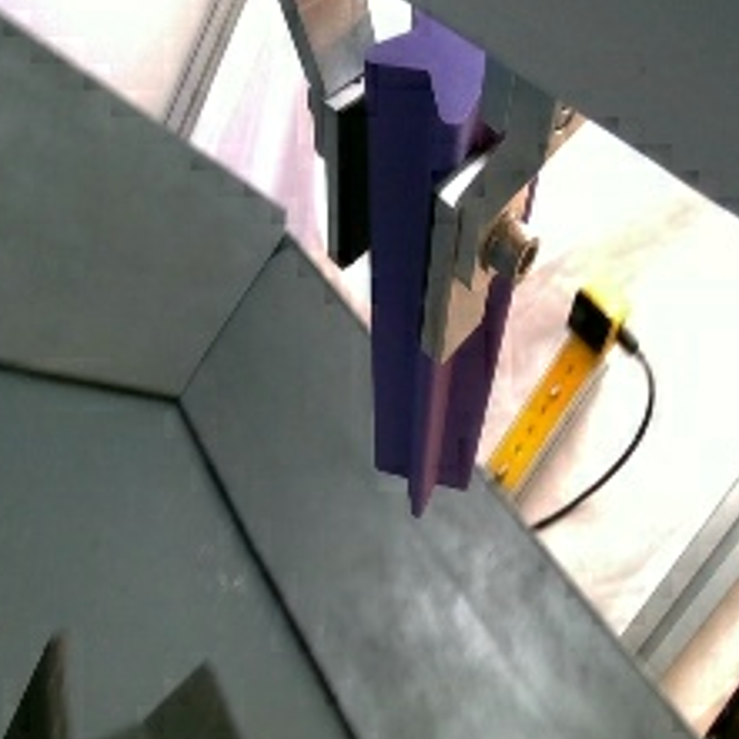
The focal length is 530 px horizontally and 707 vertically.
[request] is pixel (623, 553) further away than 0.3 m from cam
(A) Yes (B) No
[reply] A
